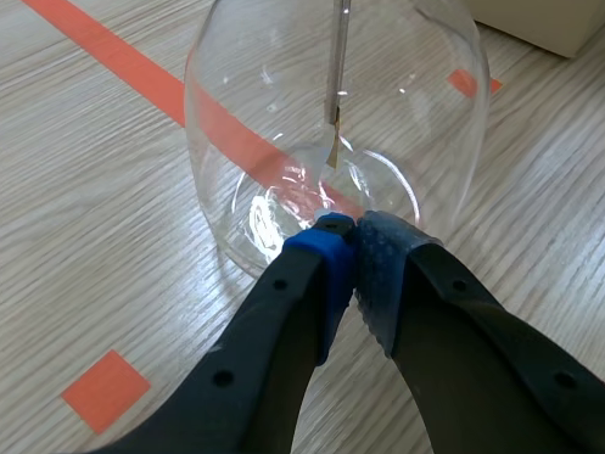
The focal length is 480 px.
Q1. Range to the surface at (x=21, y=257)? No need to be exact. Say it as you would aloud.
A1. one hundred eighty-four millimetres

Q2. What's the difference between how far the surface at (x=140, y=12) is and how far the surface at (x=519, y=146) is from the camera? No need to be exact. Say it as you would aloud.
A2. seventy-one millimetres

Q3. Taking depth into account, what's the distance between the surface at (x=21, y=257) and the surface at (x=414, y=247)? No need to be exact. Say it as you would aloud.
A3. one hundred fifty-five millimetres

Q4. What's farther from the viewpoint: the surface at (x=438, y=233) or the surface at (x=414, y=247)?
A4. the surface at (x=438, y=233)

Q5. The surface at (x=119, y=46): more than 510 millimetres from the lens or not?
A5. no

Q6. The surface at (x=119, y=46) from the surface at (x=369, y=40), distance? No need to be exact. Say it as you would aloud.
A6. one hundred ninety-five millimetres

